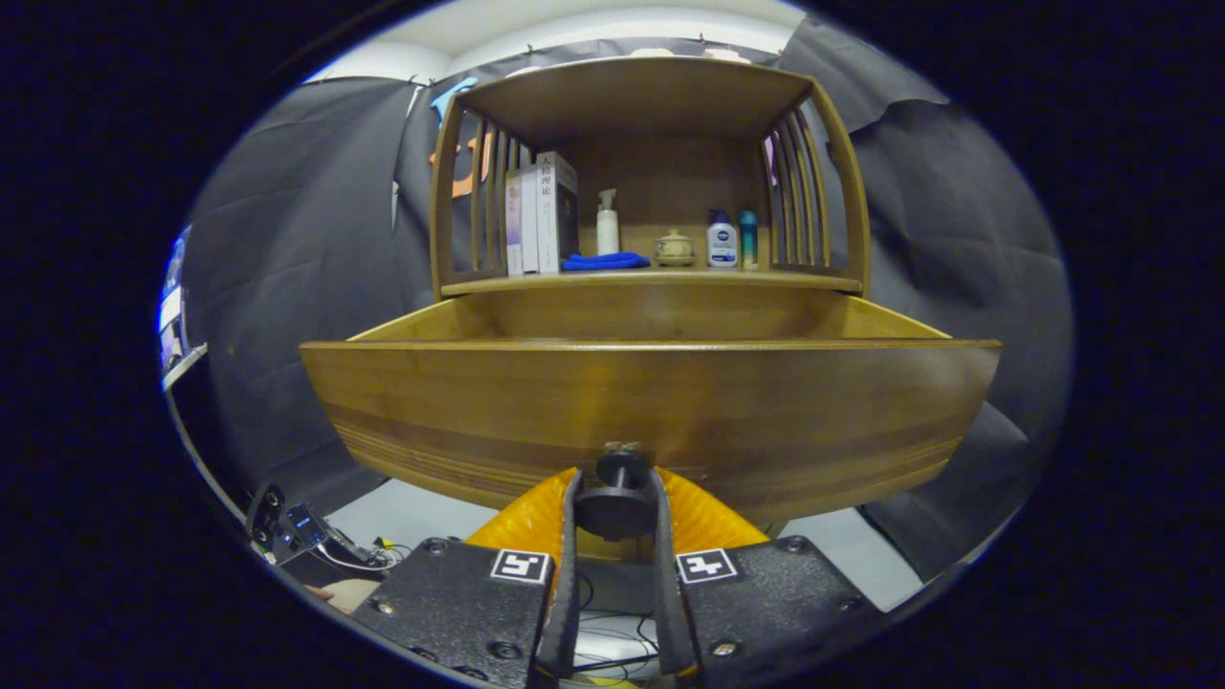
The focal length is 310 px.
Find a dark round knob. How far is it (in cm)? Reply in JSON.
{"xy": [615, 498], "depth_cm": 10.8}
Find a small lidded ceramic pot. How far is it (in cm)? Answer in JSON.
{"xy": [675, 249], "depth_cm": 57.8}
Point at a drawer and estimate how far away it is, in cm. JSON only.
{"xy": [651, 411], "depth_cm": 14.9}
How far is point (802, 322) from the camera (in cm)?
38.3
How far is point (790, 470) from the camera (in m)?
0.157
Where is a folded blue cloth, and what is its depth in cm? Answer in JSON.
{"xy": [604, 260], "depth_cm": 54.8}
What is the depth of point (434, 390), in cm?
16.3
